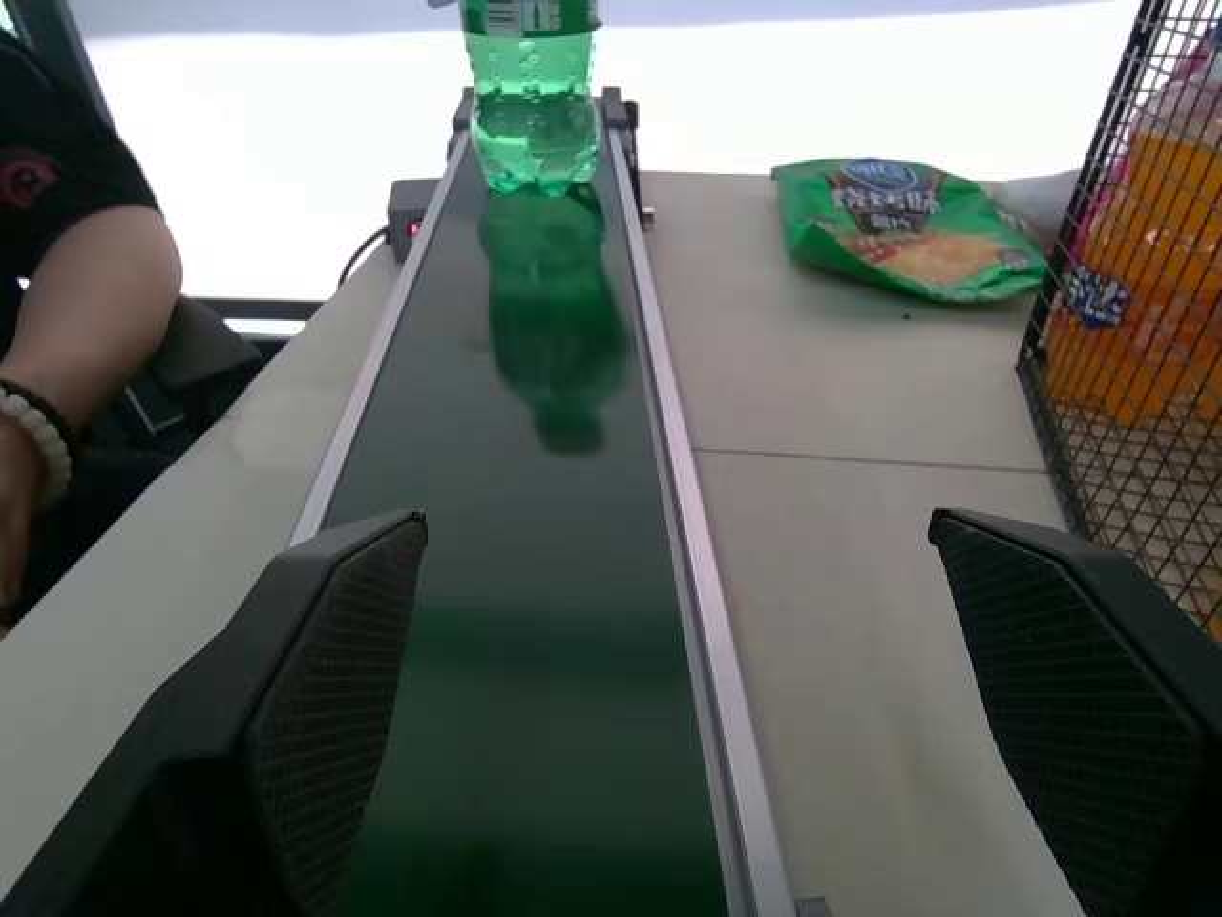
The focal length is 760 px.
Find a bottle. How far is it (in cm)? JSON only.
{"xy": [529, 98], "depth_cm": 35.0}
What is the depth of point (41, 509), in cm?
39.9
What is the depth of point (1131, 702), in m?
0.063
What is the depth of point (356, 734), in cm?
7.5
